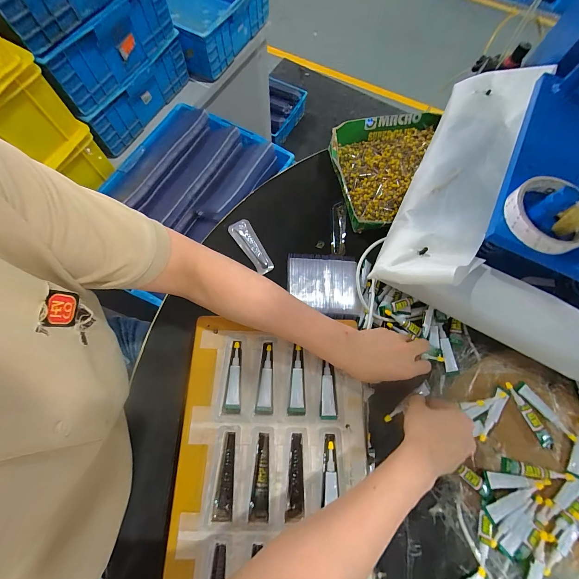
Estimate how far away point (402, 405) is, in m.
0.378
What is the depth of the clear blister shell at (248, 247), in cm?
44.2
